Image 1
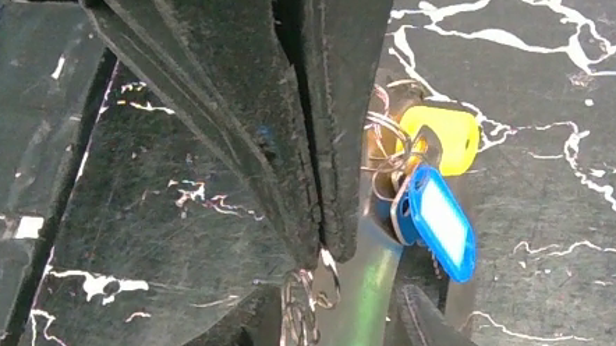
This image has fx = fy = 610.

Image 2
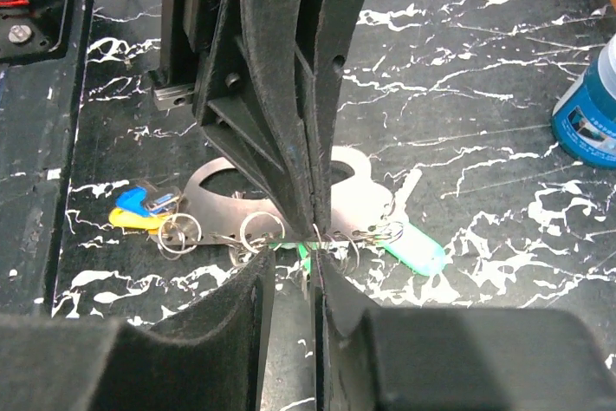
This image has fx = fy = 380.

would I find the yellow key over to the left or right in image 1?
right
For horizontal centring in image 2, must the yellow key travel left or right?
right
